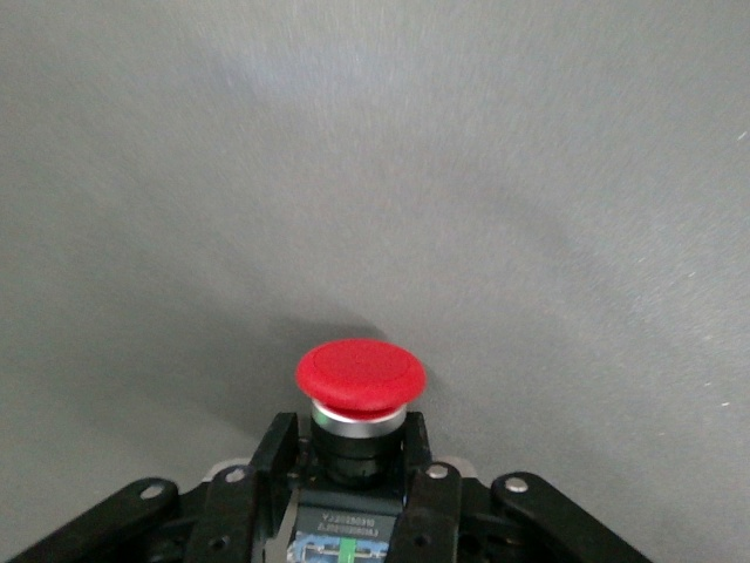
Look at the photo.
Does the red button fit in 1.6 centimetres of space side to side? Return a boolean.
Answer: False
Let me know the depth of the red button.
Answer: 13.5 centimetres.
